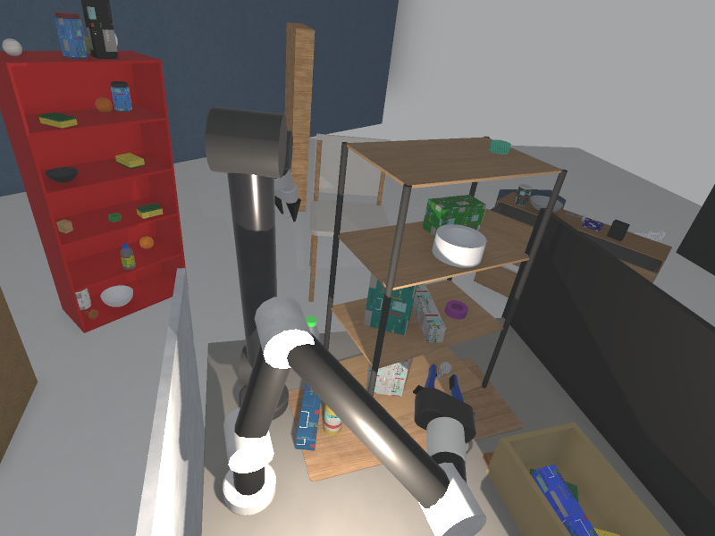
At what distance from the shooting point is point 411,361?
127.6 cm

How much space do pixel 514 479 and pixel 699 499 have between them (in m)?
0.378

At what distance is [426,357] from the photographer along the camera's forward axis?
1296mm

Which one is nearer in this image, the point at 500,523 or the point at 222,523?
the point at 222,523

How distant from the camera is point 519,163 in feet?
2.975

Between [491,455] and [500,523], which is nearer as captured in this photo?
[500,523]

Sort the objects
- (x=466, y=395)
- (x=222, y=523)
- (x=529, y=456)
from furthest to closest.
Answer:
(x=466, y=395)
(x=529, y=456)
(x=222, y=523)

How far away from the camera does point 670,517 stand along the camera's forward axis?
95.7 cm

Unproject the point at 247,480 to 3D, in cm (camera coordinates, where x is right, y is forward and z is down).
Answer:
(-21.2, 83.6, 40.7)

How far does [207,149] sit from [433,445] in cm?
59.0

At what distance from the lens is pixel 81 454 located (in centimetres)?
158.2

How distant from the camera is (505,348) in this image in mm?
1382

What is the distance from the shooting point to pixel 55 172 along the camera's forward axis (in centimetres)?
185.0

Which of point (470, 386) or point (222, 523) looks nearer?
point (222, 523)

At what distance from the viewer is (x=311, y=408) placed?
1.051m

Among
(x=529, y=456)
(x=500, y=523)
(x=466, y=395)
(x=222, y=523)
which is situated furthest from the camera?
(x=466, y=395)

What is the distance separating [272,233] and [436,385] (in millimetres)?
705

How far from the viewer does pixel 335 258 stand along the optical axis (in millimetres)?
1030

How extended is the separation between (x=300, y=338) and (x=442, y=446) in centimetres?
30.5

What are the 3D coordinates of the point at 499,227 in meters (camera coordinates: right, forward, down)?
(0.799, 2.457, -0.229)

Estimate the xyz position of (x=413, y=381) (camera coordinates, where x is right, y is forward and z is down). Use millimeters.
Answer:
(155, 1207, 316)

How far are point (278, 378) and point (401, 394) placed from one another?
0.521 meters

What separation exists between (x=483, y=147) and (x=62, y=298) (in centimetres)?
214.1
